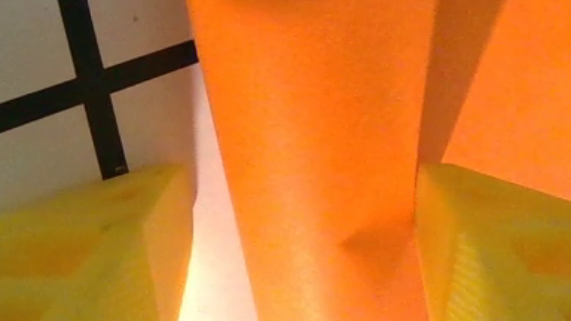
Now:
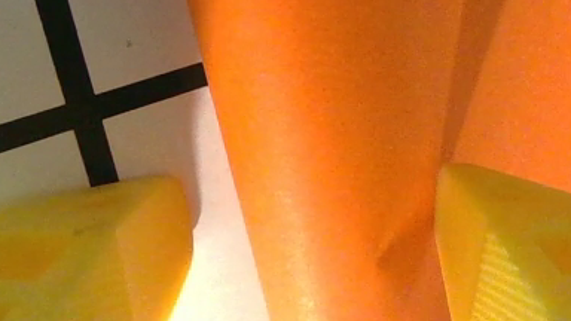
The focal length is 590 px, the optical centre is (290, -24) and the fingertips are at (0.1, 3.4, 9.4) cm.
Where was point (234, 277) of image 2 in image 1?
[229, 255]
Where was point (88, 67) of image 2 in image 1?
[98, 42]
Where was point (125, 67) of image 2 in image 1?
[133, 41]
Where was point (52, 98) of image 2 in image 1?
[63, 74]
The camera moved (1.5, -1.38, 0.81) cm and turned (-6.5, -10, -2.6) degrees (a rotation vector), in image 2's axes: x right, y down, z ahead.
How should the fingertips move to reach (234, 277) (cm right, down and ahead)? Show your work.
In image 1: (229, 255)
Lens distortion: small
With the camera's turn undone = (229, 255) rotated by (6.5, 10, 2.6) degrees = (322, 175)
Parallax in y = 175 - 277 = -102 px
Pixels from centre = 175 - (-24) = 199 px
Depth = (focal length · move down - pixels from centre · move ahead) / parallax = (590 · (-1.38) - 199 · 0.81) / (-102) = (-814.2 - 161.19) / (-102) = -975.39 / (-102) = 9.6 cm
Right of the camera = (x - centre x) · depth / focal length = (234 - 290) · 9.6 / 590 = -0.9 cm
Down from the camera = (y - centre y) · depth / focal length = (277 - (-24)) · 9.6 / 590 = 4.9 cm
Offset = (right, down, depth) - fingertips = (-0.9, 4.9, 9.6) - (0.1, 3.4, 9.4) = (-1.0, 1.5, 0.2) cm
Between the fingers? maybe
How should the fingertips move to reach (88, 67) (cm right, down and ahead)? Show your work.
In image 1: (98, 42)
Lens distortion: small
With the camera's turn undone = (98, 42) rotated by (6.5, 10, 2.6) degrees = (206, -33)
Parallax in x = 206 - 88 = 118 px
Pixels from centre = 206 - 290 = -84 px
Depth = (focal length · move right - pixels from centre · move ahead) / parallax = (590 · 1.5 - (-84) · 0.81) / 118 = (885 - (-68.04)) / 118 = 953.04 / 118 = 8.1 cm
Right of the camera = (x - centre x) · depth / focal length = (88 - 290) · 8.1 / 590 = -2.8 cm
Down from the camera = (y - centre y) · depth / focal length = (67 - (-24)) · 8.1 / 590 = 1.2 cm
Offset = (right, down, depth) - fingertips = (-2.8, 1.2, 8.1) - (0.1, 3.4, 9.4) = (-2.9, -2.2, -1.3) cm
Between the fingers? no
